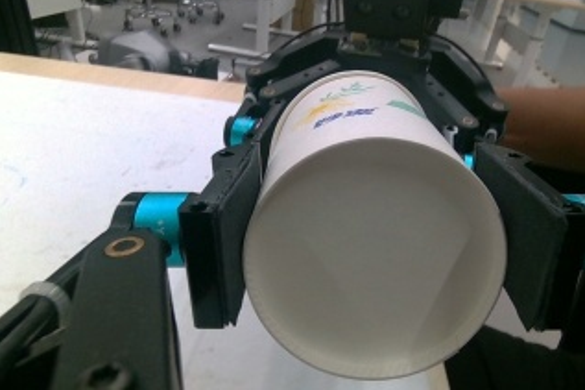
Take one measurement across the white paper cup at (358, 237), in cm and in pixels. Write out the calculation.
Physical span ~ 5.2 cm
Opposite edges: (260, 317), (458, 157)
Span in the image = sqrt((458 - 260)**2 + (317 - 157)**2) = 255 px
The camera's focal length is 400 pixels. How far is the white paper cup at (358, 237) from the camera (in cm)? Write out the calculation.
Depth = focal length * physical span / span in the image = 400 * 5.2 / 255 = 8.2 cm
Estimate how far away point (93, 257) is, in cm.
6.4
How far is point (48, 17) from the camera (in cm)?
240.4
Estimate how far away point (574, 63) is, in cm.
357.1
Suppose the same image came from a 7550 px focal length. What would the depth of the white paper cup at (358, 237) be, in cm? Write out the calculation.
Depth = focal length * physical span / span in the image = 7550 * 5.2 / 255 = 154.0 cm
